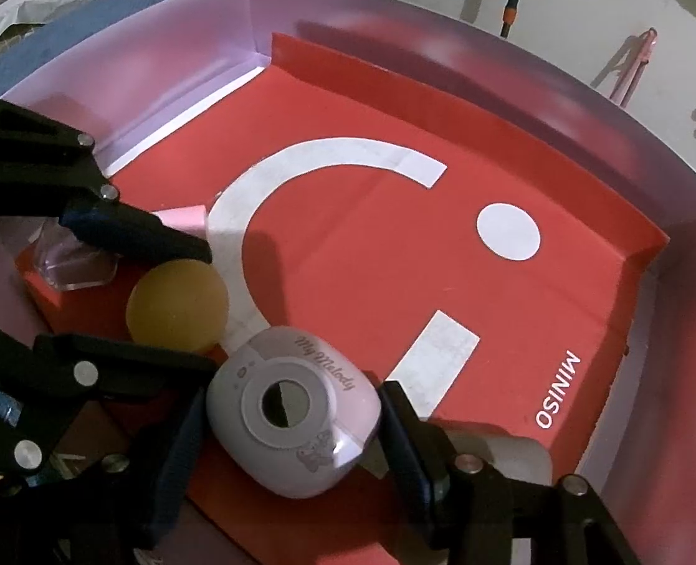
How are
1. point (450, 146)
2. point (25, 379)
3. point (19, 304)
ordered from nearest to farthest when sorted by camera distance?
1. point (25, 379)
2. point (19, 304)
3. point (450, 146)

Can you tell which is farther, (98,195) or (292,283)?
(292,283)

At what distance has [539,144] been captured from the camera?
0.162 meters

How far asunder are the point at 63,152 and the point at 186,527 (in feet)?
0.444

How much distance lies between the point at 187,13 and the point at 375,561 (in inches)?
11.23

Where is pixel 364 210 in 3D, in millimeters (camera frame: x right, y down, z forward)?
(8, -32, 170)

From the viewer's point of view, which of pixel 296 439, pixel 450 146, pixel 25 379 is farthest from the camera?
pixel 450 146

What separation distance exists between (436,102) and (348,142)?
53 mm

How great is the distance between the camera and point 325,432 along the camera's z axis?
9.8 cm

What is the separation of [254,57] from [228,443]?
0.830ft

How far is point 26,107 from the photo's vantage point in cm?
12.7

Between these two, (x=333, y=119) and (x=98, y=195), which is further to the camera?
(x=333, y=119)

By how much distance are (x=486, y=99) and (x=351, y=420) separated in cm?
16.4

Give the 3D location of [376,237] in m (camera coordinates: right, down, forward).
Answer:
(0.013, -0.019, 0.164)

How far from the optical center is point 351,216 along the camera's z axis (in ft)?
0.552

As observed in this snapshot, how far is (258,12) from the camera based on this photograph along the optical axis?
0.206m

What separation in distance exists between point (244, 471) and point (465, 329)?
0.096 metres

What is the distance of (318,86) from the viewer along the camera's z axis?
0.705 ft

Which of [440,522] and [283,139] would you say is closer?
[440,522]

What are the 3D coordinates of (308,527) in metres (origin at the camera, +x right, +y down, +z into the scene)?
(-0.010, 0.079, 0.104)

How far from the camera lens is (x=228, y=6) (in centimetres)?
19.3

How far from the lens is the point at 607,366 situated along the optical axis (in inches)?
5.38

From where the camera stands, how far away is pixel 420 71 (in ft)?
0.597
